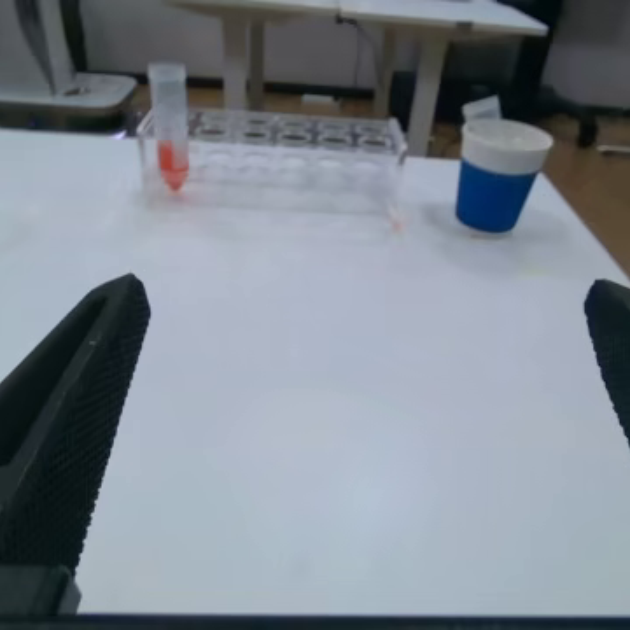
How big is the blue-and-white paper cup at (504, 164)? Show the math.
True size ≈ 10.6 cm
Endpoints: (500, 232), (508, 121)
Apparent size = √((508 − 500)² + (232 − 121)²) = 111 px
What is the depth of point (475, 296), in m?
0.459
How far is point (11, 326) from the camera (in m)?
0.388
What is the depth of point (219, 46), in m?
3.281
